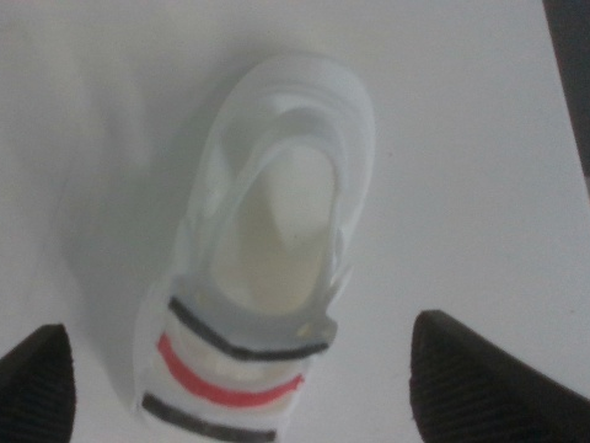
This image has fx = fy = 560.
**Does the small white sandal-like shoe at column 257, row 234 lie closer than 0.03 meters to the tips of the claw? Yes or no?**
No.

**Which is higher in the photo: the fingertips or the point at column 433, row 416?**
The fingertips.

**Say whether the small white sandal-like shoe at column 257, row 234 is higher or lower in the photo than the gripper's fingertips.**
Higher.

